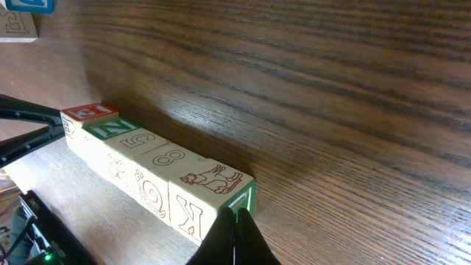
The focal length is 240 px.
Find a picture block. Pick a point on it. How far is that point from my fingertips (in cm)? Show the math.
Where the fingertips would meet: at (232, 219), depth ≈ 9.5 cm
Picture block: at (211, 187), depth ≈ 10.9 cm
Forward = object depth - fingertip depth = 10.9 - 9.5 = 1.4 cm
Right of the fingertips ≈ -1.0 cm
Down from the fingertips ≈ -1.0 cm
Straight-line distance = sqrt(forward^2 + right^2 + down^2) = sqrt(1.4^2 + (-1.0)^2 + (-1.0)^2) = 2.0 cm
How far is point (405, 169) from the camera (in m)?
0.078
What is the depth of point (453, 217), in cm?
7.4
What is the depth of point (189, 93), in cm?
12.9
